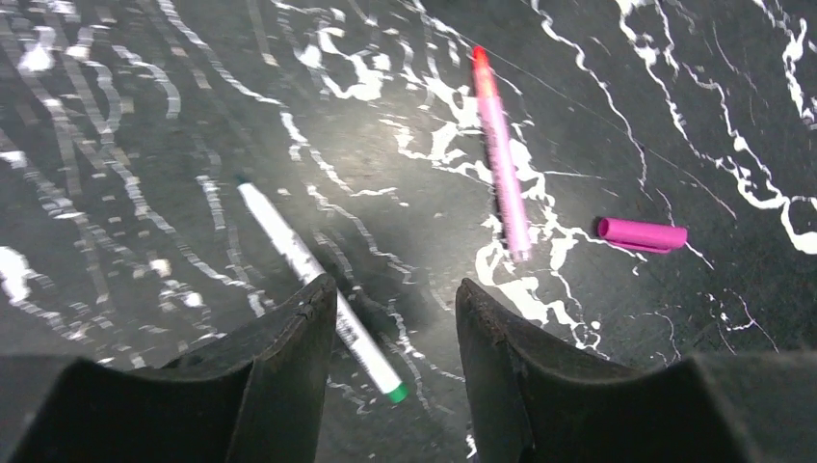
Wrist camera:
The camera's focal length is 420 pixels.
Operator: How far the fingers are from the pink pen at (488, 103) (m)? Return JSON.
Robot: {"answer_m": 0.105}
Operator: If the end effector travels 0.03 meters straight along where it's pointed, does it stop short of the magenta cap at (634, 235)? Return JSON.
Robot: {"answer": true}
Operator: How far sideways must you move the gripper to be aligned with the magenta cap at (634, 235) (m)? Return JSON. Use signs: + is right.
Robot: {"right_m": 0.119}
